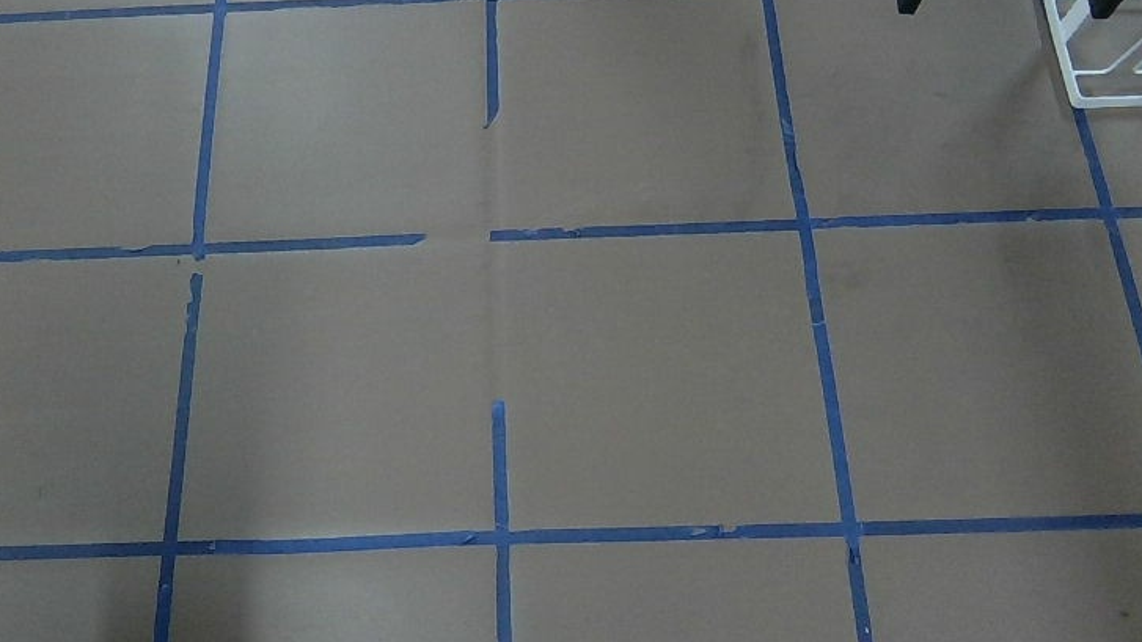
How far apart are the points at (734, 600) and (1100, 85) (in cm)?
53.0
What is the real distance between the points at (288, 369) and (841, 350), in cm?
42.1
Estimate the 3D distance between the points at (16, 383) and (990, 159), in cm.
79.7
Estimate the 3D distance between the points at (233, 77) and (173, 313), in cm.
22.3
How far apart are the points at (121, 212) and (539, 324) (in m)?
0.359
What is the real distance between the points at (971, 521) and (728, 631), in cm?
19.1
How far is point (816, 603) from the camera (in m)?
0.754
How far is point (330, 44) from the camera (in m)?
0.971
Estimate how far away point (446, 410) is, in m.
0.828
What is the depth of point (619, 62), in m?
0.946
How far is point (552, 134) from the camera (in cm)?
91.8
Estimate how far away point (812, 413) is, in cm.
81.0
